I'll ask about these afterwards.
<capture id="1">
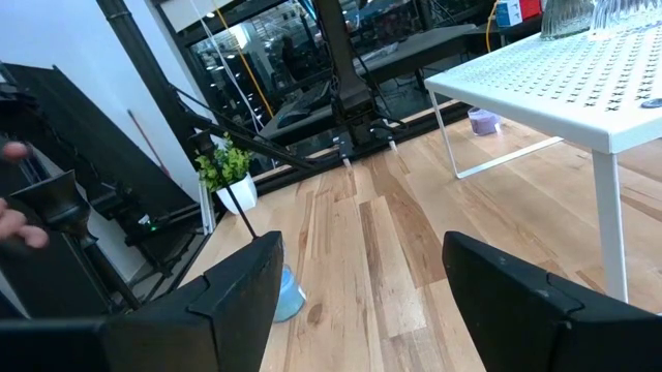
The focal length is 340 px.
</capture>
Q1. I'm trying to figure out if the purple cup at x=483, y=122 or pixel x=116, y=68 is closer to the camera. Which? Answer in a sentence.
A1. Out of the purple cup at x=483, y=122 and pixel x=116, y=68, closest to the camera is the purple cup at x=483, y=122.

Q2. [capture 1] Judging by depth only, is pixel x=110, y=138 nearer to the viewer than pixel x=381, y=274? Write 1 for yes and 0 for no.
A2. 0

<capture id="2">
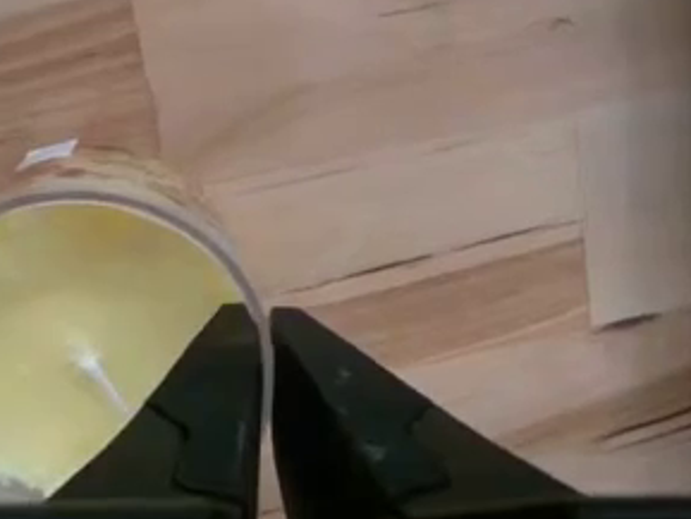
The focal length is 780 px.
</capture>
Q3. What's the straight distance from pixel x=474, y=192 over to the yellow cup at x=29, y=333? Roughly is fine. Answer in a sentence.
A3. The direct distance between pixel x=474, y=192 and the yellow cup at x=29, y=333 works out to 8 centimeters.

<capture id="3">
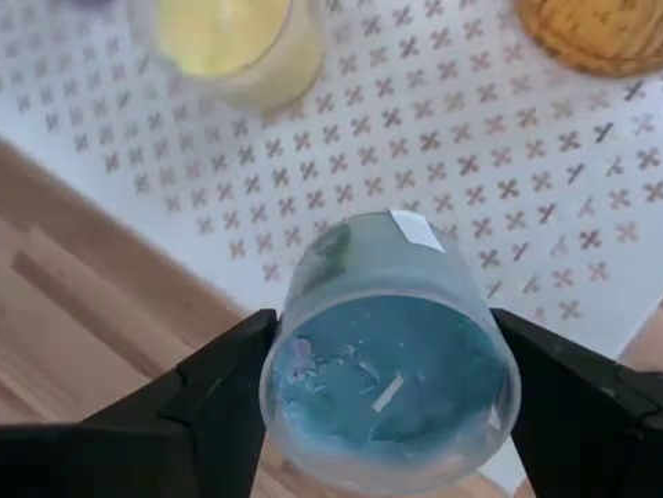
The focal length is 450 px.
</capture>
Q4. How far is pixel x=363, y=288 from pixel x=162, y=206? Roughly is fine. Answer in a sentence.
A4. distance from pixel x=363, y=288 to pixel x=162, y=206 is roughly 13 centimeters

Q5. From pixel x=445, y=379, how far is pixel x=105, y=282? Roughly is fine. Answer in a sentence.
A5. The actual distance between pixel x=445, y=379 and pixel x=105, y=282 is close to 35 centimeters.

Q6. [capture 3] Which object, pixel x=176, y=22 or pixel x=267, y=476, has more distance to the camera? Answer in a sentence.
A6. Between pixel x=176, y=22 and pixel x=267, y=476, the object deeper in the scene is pixel x=267, y=476.

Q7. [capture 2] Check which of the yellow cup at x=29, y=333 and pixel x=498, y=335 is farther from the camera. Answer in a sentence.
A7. Of the pair the yellow cup at x=29, y=333 and pixel x=498, y=335, the one farther out is pixel x=498, y=335.

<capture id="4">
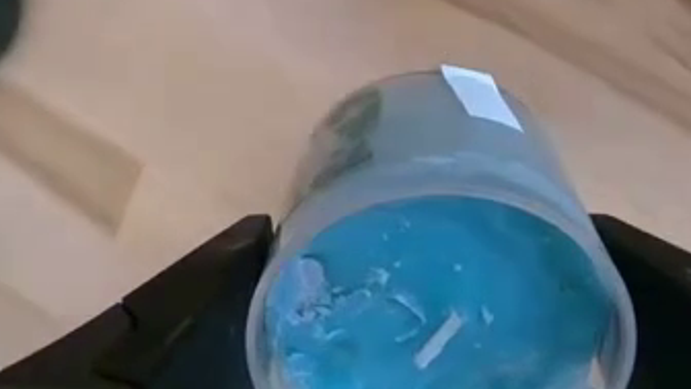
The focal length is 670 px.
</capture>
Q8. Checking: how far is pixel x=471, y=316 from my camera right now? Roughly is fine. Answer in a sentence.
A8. Pixel x=471, y=316 sits 9 centimeters from the camera.

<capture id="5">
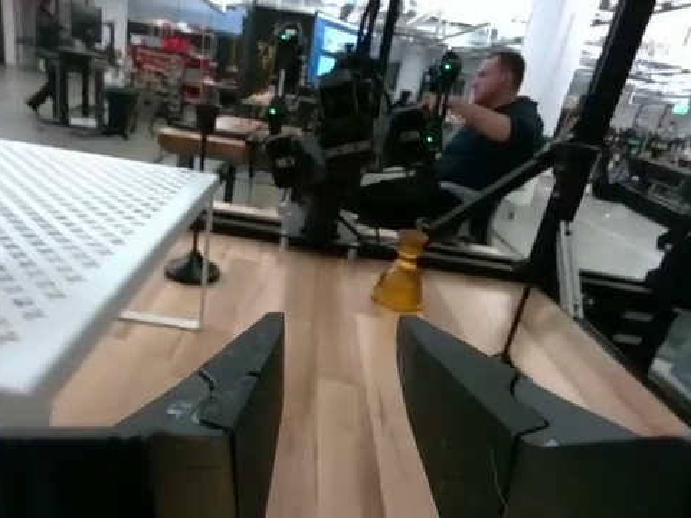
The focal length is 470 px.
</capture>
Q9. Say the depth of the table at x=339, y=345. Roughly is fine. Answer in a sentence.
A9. The estimated depth of the table at x=339, y=345 from the camera is 45 centimeters.

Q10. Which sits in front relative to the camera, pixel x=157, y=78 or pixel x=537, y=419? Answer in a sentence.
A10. Measured from the camera, the closer of pixel x=157, y=78 and pixel x=537, y=419 is pixel x=537, y=419.

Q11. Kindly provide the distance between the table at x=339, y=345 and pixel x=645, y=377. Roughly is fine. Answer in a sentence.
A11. The distance of the table at x=339, y=345 from pixel x=645, y=377 is about 41 centimeters.

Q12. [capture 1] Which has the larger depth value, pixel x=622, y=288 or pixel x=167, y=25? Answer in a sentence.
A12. Between pixel x=622, y=288 and pixel x=167, y=25, the greater distance from the camera belongs to pixel x=167, y=25.

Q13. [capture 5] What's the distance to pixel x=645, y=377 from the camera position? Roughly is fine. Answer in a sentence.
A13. From the look of it, pixel x=645, y=377 is 60 centimeters from the camera.

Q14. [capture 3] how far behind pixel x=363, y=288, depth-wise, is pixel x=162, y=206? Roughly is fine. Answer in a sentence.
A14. The additional distance from the camera to pixel x=162, y=206, beyond pixel x=363, y=288, is 11 centimeters.

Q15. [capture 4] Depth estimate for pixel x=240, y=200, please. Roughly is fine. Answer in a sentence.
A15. Measured from the camera, pixel x=240, y=200 is 19 centimeters away.

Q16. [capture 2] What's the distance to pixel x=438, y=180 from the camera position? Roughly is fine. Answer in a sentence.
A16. The camera sees pixel x=438, y=180 at a depth of 15 centimeters.

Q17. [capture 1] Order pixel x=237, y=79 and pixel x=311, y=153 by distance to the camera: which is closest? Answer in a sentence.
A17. When pixel x=237, y=79 and pixel x=311, y=153 are compared by distance to the camera, the closer is pixel x=311, y=153.

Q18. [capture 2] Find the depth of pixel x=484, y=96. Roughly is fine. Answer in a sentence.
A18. Relative to the camera, pixel x=484, y=96 sits at a depth of 14 centimeters.

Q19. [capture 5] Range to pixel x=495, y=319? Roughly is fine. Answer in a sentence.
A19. Pixel x=495, y=319 sits 69 centimeters from the camera.

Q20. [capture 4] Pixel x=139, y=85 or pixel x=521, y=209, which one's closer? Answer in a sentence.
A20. Of the two, pixel x=521, y=209 and pixel x=139, y=85, the one nearest the camera is pixel x=521, y=209.

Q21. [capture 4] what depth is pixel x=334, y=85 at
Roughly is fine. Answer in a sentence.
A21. Pixel x=334, y=85 has a depth from the camera of 16 centimeters.

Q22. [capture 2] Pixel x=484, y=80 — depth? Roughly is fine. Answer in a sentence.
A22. Pixel x=484, y=80 lies at roughly 14 centimeters from the camera.

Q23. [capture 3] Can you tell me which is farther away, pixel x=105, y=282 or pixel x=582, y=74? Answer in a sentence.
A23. For pixel x=105, y=282 versus pixel x=582, y=74, the deeper object is pixel x=105, y=282.

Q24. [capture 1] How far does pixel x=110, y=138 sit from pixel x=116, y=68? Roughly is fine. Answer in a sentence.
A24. In the real scene, pixel x=116, y=68 and pixel x=110, y=138 are separated by 66 centimeters, point to point.

